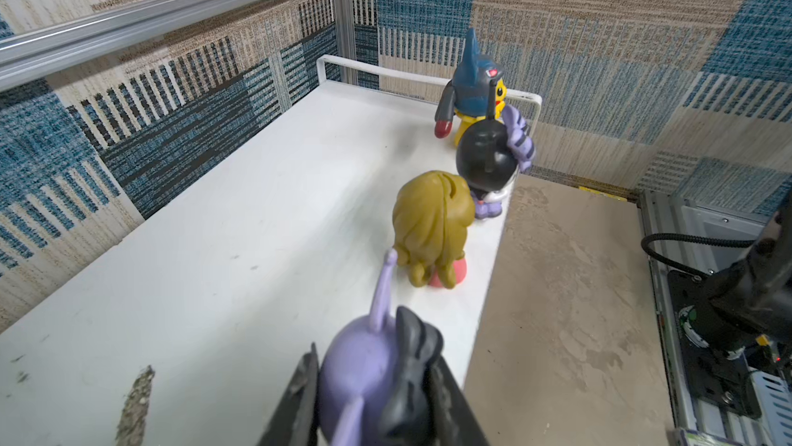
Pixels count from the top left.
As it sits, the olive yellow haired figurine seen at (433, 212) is 5.2cm tall.
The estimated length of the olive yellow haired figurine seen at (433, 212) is 4.9cm.
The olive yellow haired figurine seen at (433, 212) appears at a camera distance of 12.9cm.
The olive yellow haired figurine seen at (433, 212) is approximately 3.2cm in width.
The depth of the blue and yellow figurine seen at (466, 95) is 20.4cm.
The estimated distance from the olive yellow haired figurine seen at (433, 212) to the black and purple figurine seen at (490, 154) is 4.8cm.
